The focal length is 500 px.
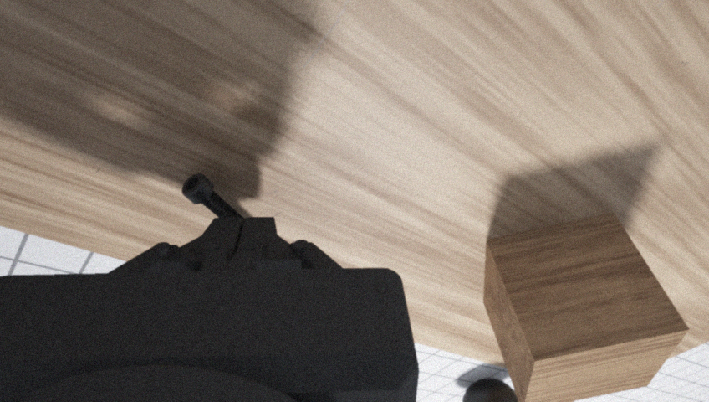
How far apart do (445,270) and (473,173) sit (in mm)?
63

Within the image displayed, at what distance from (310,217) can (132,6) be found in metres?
0.094

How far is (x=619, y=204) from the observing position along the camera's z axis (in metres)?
0.211

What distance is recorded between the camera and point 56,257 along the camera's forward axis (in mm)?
186

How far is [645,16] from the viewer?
14.4 cm

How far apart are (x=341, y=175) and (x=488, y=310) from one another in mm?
120

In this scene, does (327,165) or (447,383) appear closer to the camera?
(327,165)

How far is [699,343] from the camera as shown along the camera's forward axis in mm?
347

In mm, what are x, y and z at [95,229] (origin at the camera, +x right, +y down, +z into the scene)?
(-93, 10, 178)

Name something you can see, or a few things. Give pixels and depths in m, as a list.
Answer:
- bolt [206, 195]: 0.161 m
- block [577, 311]: 0.189 m

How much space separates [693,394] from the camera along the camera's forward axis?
0.437m

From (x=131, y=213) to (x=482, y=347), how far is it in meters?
0.216

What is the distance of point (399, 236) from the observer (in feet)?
0.677

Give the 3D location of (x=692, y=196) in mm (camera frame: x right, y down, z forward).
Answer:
(146, -2, 214)

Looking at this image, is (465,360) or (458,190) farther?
(465,360)

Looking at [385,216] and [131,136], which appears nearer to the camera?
[131,136]

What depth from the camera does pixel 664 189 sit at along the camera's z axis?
0.682ft

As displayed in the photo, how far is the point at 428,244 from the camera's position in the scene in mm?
213
